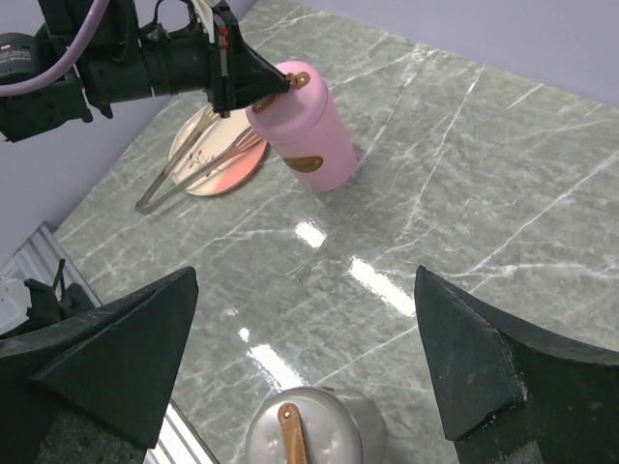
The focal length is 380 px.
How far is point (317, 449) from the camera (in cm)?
32.1
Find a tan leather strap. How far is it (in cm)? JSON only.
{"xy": [288, 415], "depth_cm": 33.7}
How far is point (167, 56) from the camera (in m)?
0.36
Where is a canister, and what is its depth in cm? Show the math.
Pixel: (300, 121)
Edges: (278, 153), (334, 104)
Apparent size = sqrt((334 - 278)**2 + (153 - 104)**2) = 74 px
Real size ~ 9.7 cm
Depth = focal length * real size / apparent size = 380 * 9.7 / 74 = 49.8 cm
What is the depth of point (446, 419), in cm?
11.1
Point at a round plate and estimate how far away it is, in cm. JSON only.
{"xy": [228, 176], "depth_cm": 67.3}
